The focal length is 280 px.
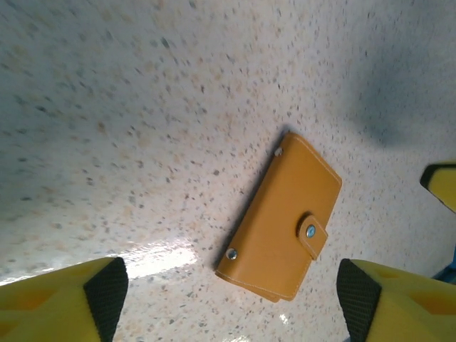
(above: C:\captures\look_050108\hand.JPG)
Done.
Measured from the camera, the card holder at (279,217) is 0.18 m away.
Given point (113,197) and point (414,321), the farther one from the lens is point (113,197).
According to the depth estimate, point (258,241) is 0.18 m from the camera.
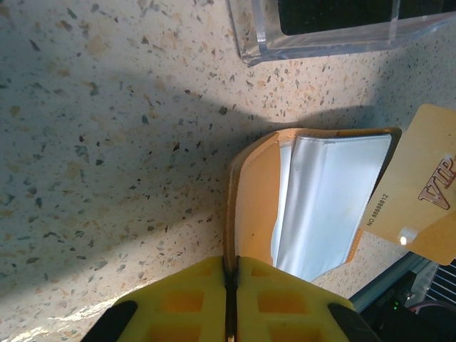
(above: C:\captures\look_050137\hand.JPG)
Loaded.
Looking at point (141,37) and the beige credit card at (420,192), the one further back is the beige credit card at (420,192).
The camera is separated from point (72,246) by 0.09 m.
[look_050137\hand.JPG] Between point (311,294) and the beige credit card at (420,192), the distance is 0.13 m.
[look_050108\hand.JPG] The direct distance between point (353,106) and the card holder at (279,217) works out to 0.13 m.
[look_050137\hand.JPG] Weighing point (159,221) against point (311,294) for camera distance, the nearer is point (311,294).
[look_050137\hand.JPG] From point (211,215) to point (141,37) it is 0.07 m.
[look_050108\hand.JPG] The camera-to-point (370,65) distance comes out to 0.25 m.
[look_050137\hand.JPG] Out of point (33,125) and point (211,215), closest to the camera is point (33,125).
